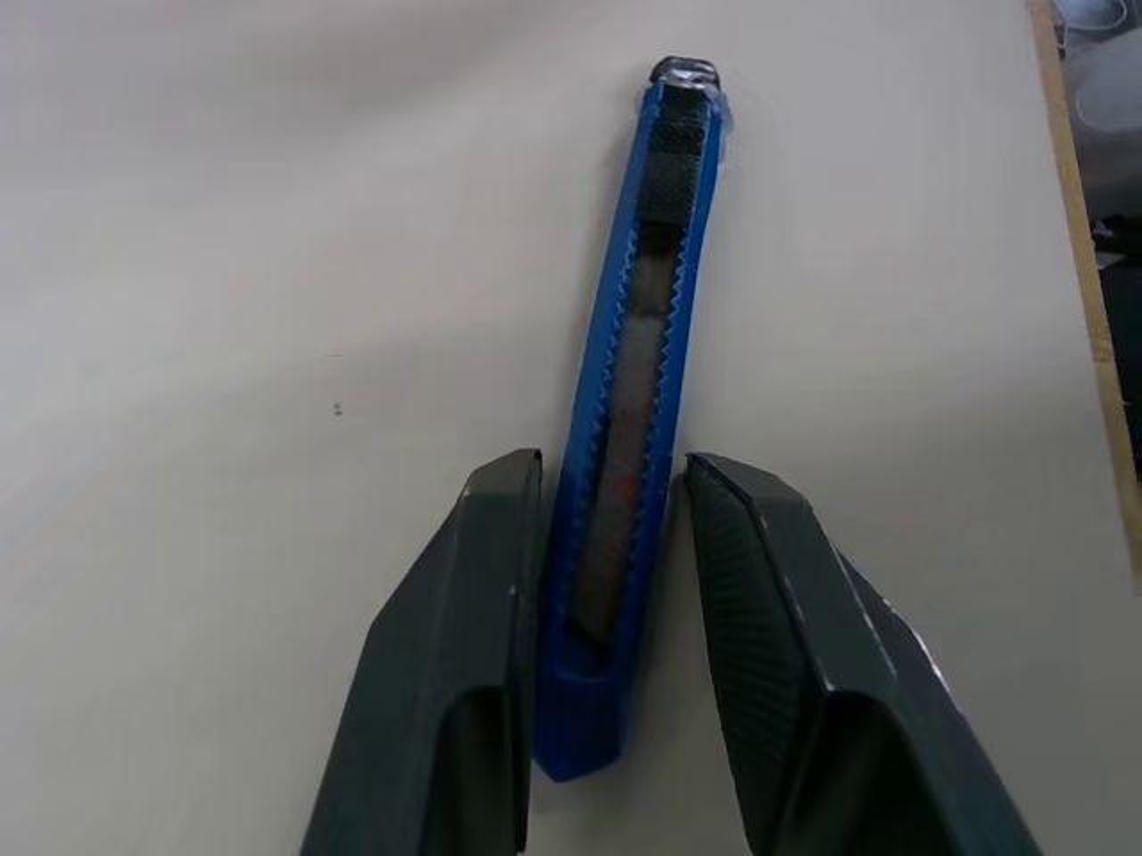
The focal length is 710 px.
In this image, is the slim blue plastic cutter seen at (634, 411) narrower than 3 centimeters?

Yes

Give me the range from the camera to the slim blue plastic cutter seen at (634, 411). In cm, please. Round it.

Looks like 9 centimeters.

